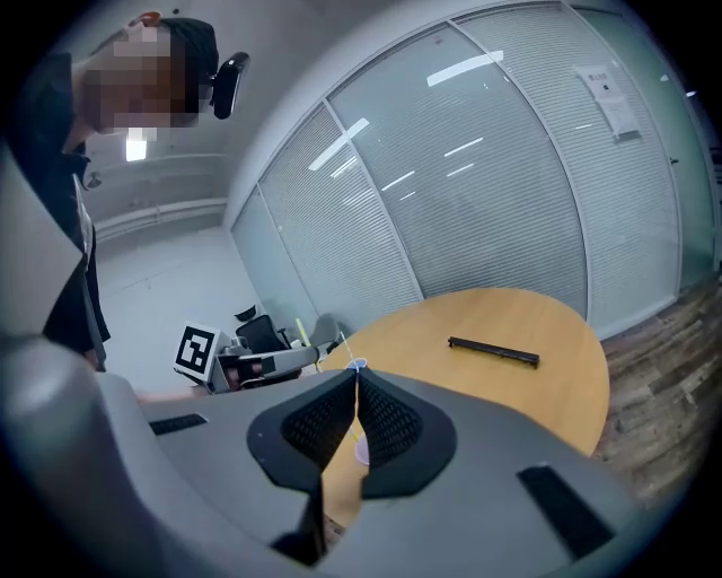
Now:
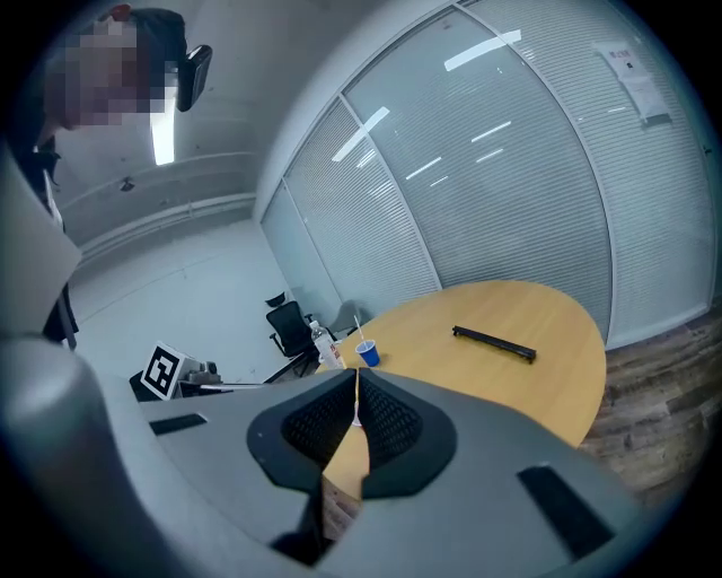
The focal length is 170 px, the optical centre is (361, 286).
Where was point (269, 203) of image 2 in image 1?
[241, 210]
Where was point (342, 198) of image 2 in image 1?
[320, 205]
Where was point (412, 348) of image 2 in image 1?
[406, 363]
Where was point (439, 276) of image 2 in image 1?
[420, 285]
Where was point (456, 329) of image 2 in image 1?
[451, 340]
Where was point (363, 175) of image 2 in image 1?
[342, 184]
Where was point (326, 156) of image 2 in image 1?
[304, 163]
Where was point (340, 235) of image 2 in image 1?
[316, 244]
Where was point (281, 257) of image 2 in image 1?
[252, 268]
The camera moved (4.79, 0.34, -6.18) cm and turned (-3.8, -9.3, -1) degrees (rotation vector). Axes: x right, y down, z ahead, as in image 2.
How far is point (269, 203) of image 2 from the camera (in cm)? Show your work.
Same point in image 1: (241, 210)
Lens distortion: too large to triangulate
Estimated depth ≈ 212.3 cm
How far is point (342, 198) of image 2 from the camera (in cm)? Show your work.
Same point in image 1: (320, 205)
Lens distortion: small
Without the rotation = (320, 205) rotated by (3.8, 9.3, 1) degrees = (349, 192)
Parallax in x = 349 - 342 = 7 px, too small to triangulate
Estimated depth ≈ 134.1 cm
